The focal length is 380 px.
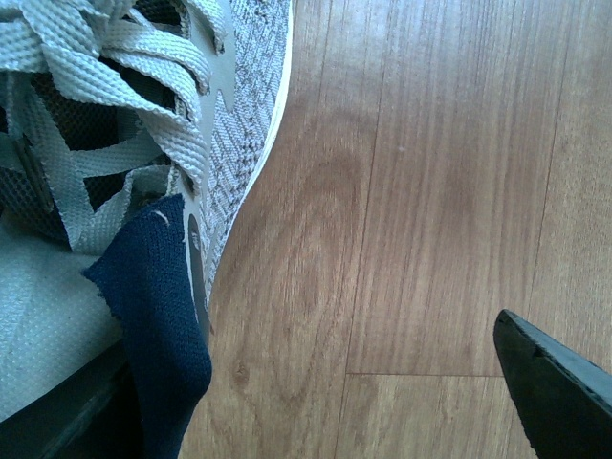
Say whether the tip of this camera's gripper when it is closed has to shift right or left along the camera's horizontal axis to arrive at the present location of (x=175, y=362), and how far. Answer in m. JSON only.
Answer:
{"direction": "left", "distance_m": 0.030}

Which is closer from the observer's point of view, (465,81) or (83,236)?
(83,236)

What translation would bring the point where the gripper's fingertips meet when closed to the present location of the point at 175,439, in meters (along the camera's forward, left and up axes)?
(-0.029, 0.033, -0.016)

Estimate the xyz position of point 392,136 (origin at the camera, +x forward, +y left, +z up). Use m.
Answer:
(0.188, -0.043, 0.048)

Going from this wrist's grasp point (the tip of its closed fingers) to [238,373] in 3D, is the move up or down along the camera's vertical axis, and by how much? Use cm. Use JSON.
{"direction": "down", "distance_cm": 4.4}

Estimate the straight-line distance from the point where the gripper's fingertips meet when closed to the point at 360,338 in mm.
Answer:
100

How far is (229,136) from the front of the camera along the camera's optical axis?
111 mm

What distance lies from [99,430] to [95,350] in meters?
0.017

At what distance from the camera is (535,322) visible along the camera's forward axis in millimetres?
220

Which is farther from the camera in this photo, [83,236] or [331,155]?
[331,155]

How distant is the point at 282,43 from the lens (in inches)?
5.44

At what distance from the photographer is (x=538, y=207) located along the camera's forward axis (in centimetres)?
21.3

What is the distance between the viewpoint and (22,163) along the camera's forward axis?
3.40 inches

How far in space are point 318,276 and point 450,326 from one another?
8.1 cm

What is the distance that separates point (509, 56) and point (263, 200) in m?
0.151

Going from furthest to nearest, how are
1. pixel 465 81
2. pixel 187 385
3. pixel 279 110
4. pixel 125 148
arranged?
pixel 465 81 > pixel 279 110 > pixel 125 148 > pixel 187 385

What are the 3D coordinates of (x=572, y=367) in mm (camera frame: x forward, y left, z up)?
(76, -54, -27)

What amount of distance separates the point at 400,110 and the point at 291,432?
0.170m

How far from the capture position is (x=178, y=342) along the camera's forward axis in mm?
65

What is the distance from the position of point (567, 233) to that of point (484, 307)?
68 mm

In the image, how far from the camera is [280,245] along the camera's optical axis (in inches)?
7.08

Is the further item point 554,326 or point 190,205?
point 554,326

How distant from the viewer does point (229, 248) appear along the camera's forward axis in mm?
174

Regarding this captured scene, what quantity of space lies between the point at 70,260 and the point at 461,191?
7.04 inches

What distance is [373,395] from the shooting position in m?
0.199

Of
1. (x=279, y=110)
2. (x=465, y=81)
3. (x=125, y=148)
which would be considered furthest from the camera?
(x=465, y=81)

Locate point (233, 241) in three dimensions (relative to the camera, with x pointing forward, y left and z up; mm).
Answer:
(174, 33, -3)
